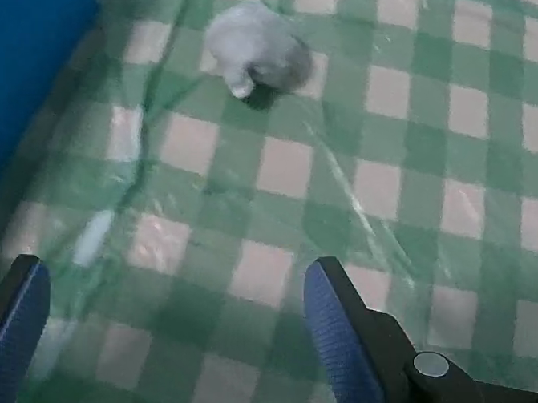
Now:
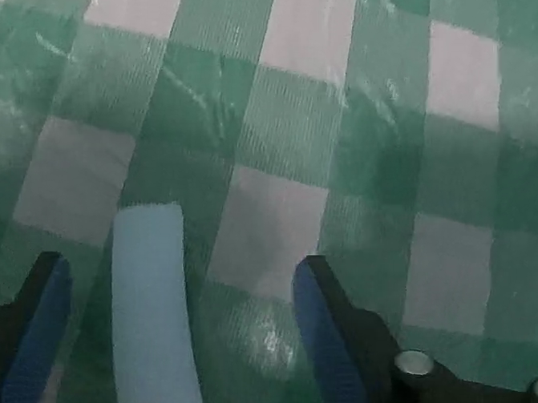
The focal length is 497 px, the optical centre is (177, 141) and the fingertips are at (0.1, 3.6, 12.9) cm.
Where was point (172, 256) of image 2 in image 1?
out of view
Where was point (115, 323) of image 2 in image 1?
out of view
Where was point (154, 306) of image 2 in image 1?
out of view
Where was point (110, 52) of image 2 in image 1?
[244, 314]
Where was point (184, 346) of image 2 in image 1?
out of view
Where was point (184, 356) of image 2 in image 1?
out of view
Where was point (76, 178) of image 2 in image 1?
[225, 391]
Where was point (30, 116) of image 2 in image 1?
[194, 351]
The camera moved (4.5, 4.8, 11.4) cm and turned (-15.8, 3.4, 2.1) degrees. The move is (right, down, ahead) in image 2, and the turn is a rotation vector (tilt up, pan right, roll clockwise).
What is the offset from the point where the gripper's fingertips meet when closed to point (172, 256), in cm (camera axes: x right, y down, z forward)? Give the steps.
In image 1: out of view, so can't triangulate
Depth by eye ≈ 12.5 cm
Right of the camera = (x - centre x) · depth / focal length = (172 - 177) · 12.5 / 497 = -0.1 cm
Down from the camera = (y - centre y) · depth / focal length = (256 - 141) · 12.5 / 497 = 2.9 cm
From the fingertips = (right, down, depth) - fingertips = (-0.1, 2.9, 12.5) - (0.1, 3.6, 12.9) = (-0.2, -0.7, -0.4) cm
Between the fingers? yes
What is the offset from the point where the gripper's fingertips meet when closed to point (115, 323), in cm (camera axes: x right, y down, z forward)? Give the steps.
In image 1: out of view, so can't triangulate
Depth by eye ≈ 12.1 cm
Right of the camera ≈ -1.6 cm
Down from the camera ≈ 4.7 cm
From the fingertips = (right, down, depth) - fingertips = (-1.6, 4.7, 12.1) - (0.1, 3.6, 12.9) = (-1.7, 1.1, -0.8) cm
Between the fingers? yes
